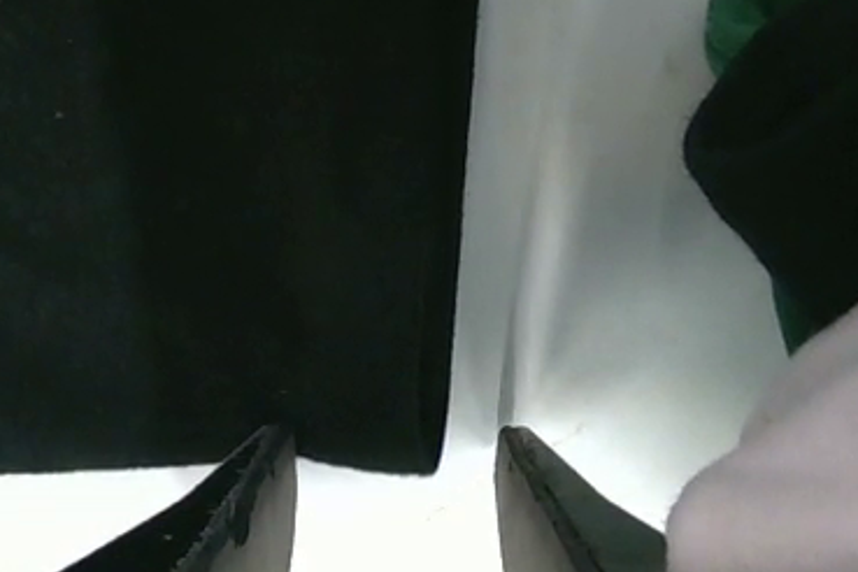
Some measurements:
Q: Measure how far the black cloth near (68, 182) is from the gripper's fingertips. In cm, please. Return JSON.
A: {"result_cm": 6.4}
